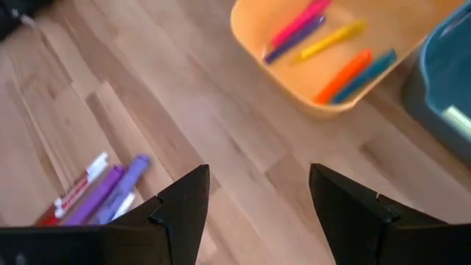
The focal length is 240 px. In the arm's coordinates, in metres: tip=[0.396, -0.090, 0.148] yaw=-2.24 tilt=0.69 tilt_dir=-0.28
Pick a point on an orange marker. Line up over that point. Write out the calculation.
Orange marker: at (358, 63)
Going straight down, the gripper lands at: (292, 187)
Gap right in the picture ≈ 0.077 m
Gap up in the picture ≈ 0.127 m
Picture right, in the arm's axes = (cos(yaw), sin(yaw)) = (cos(-2.24), sin(-2.24)) = (-0.620, -0.784)
Picture up, in the arm's axes = (-sin(yaw), cos(yaw)) = (0.784, -0.620)
Move = gap right · picture right + gap up · picture up = 0.077 · (-0.620, -0.784) + 0.127 · (0.784, -0.620) = (0.052, -0.139) m
Goal = tip + move = (0.396, -0.090) + (0.052, -0.139) = (0.448, -0.229) m
Length of the move = √(0.052² + (-0.139)²) = 0.148 m
Lined up to begin with (within 0.02 m)? 0.148 ≥ 0.02, so no
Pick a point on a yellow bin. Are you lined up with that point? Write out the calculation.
Yellow bin: at (401, 19)
Going straight down, the gripper lands at: (292, 187)
Gap right in the picture ≈ 0.127 m
Gap up in the picture ≈ 0.177 m
Picture right, in the arm's axes = (cos(yaw), sin(yaw)) = (cos(-2.24), sin(-2.24)) = (-0.620, -0.784)
Picture up, in the arm's axes = (-sin(yaw), cos(yaw)) = (0.784, -0.620)
Move = gap right · picture right + gap up · picture up = 0.127 · (-0.620, -0.784) + 0.177 · (0.784, -0.620) = (0.060, -0.209) m
Goal = tip + move = (0.396, -0.090) + (0.060, -0.209) = (0.456, -0.299) m
Length of the move = √(0.060² + (-0.209)²) = 0.217 m
Lined up (within 0.02 m)? 0.217 ≥ 0.02, so no
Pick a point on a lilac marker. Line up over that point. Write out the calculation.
Lilac marker: at (101, 217)
Going straight down, the gripper lands at: (292, 187)
Gap right in the picture ≈ -0.220 m
Gap up in the picture ≈ -0.035 m
Picture right, in the arm's axes = (cos(yaw), sin(yaw)) = (cos(-2.24), sin(-2.24)) = (-0.620, -0.784)
Picture up, in the arm's axes = (-sin(yaw), cos(yaw)) = (0.784, -0.620)
Move = gap right · picture right + gap up · picture up = -0.220 · (-0.620, -0.784) + (-0.035) · (0.784, -0.620) = (0.109, 0.194) m
Goal = tip + move = (0.396, -0.090) + (0.109, 0.194) = (0.505, 0.104) m
Length of the move = √(0.109² + 0.194²) = 0.223 m
Lined up to begin with (within 0.02 m)? 0.223 ≥ 0.02, so no
